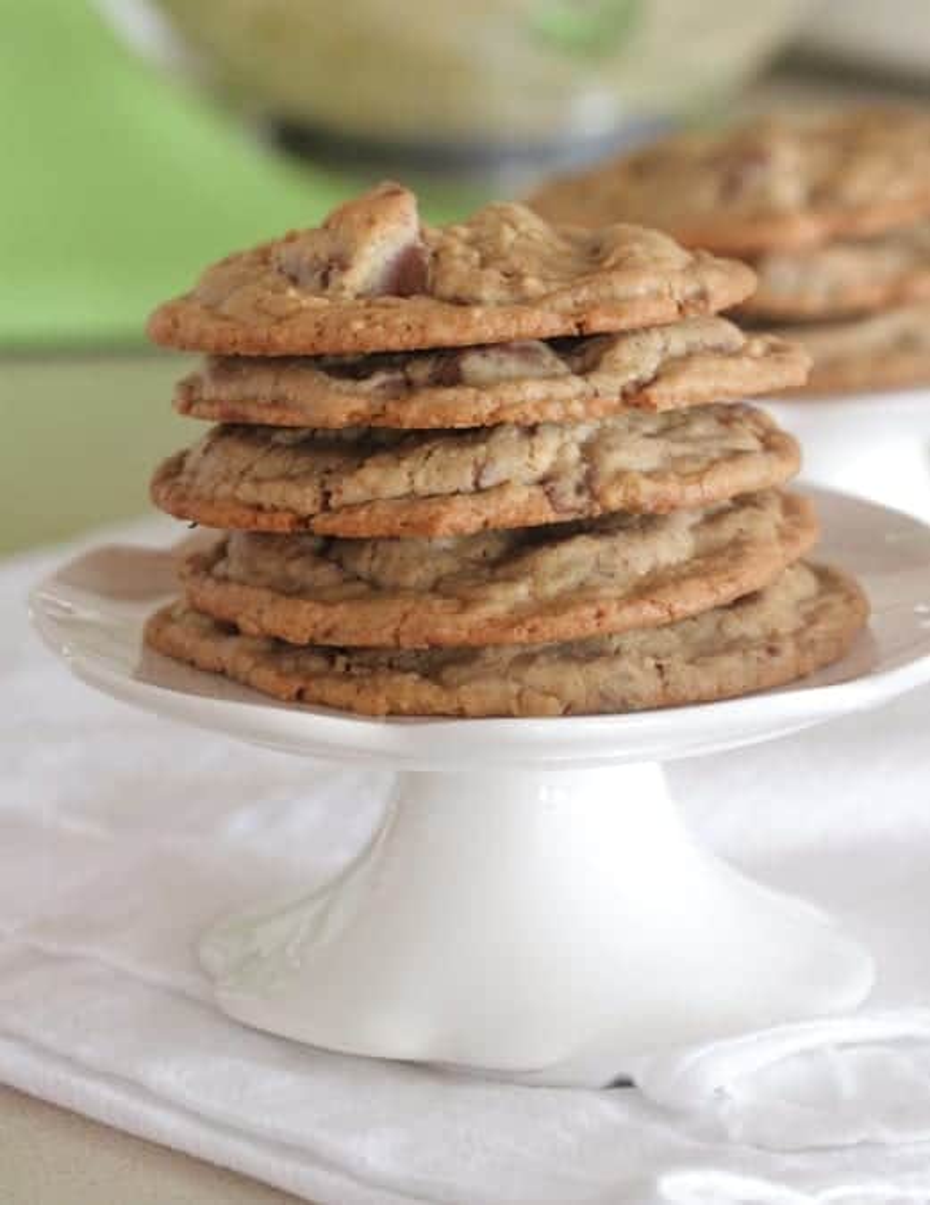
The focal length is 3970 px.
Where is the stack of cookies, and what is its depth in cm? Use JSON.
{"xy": [489, 473], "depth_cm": 54.2}
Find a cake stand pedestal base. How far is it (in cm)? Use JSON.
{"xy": [532, 934], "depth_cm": 57.1}
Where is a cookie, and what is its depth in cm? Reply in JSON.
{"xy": [547, 670], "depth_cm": 54.2}
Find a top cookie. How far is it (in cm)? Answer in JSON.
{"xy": [443, 286], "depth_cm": 55.5}
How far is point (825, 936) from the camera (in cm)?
59.1
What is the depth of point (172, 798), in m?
0.673
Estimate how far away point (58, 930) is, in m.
0.609
